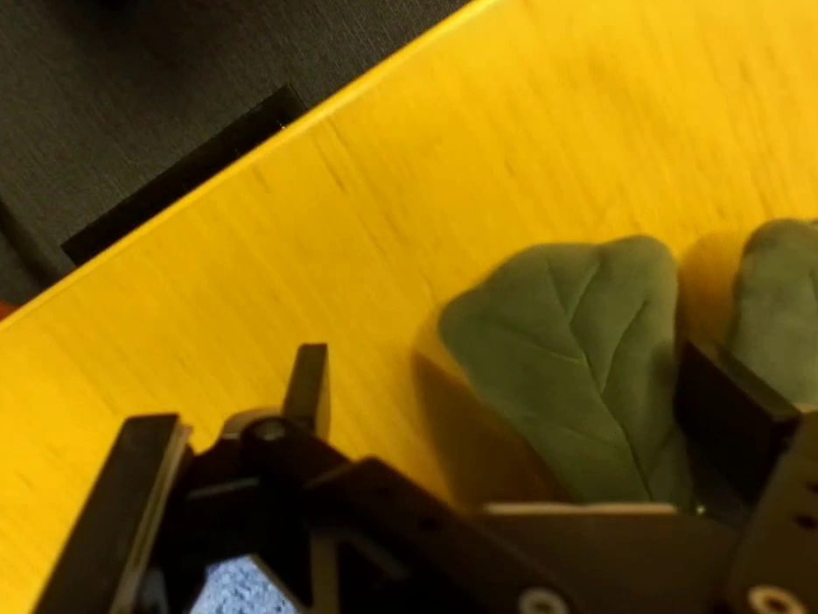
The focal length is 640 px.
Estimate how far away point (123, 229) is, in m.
0.993
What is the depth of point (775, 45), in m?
0.160
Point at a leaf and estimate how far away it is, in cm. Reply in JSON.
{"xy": [556, 332], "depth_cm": 15.9}
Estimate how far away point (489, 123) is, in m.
0.170
